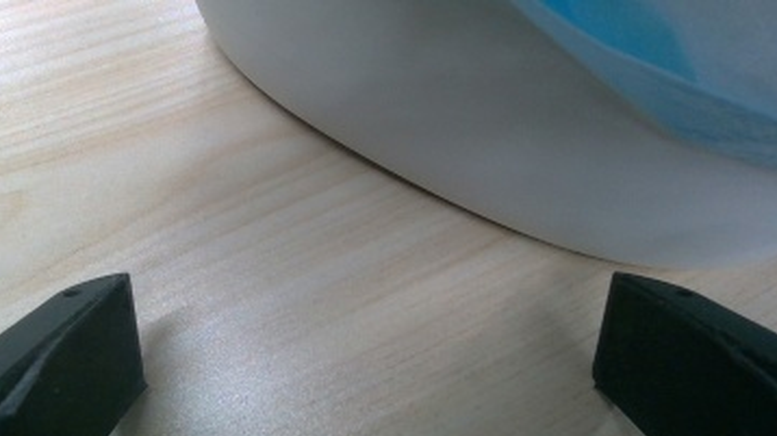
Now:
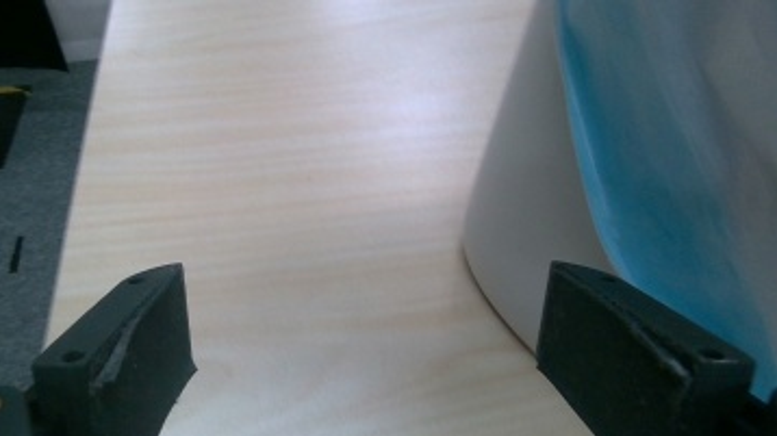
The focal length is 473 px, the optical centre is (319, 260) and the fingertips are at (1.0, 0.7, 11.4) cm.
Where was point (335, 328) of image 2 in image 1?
[17, 169]
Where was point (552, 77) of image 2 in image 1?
out of view
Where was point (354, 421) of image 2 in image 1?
[52, 284]
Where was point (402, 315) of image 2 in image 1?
[124, 126]
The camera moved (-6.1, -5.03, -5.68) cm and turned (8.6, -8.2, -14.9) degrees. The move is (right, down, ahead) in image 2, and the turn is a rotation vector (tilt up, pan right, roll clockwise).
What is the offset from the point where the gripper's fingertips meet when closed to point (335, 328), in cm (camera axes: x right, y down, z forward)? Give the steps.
Match in image 1: (17, 169)
Lens distortion: small
With the camera's turn undone = (17, 169) rotated by (-8.6, 8.2, 14.9) degrees = (131, 185)
Shift in x = 131 − 335 = -204 px
Pixels from centre = 131 − 319 = -188 px
Depth = (focal length × move right − pixels from centre × move ahead) ÷ shift = (473 × (-6.1) − (-188) × (-5.68)) ÷ (-204) = (-2885.3 − 1067.84) ÷ (-204) = -3953.14 ÷ (-204) = 19.4 cm
Right of the camera = (x − centre x) × depth ÷ focal length = (335 − 319) × 19.4 ÷ 473 = 0.7 cm
Down from the camera = (y − centre y) × depth ÷ focal length = (328 − 260) × 19.4 ÷ 473 = 2.8 cm
Offset = (right, down, depth) − fingertips = (0.7, 2.8, 19.4) − (1.0, 0.7, 11.4) = (-0.3, 2.1, 8.0) cm
Between the fingers? no
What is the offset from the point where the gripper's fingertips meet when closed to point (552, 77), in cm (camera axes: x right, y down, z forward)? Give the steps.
Match in image 1: out of view, so can't triangulate
Estimated depth ≈ 13.2 cm
Right of the camera = (x − centre x) × depth ÷ focal length = (552 − 319) × 13.2 ÷ 473 = 6.5 cm
Down from the camera = (y − centre y) × depth ÷ focal length = (77 − 260) × 13.2 ÷ 473 = -5.1 cm
Offset = (right, down, depth) − fingertips = (6.5, -5.1, 13.2) − (1.0, 0.7, 11.4) = (5.5, -5.8, 1.8) cm
Between the fingers? no
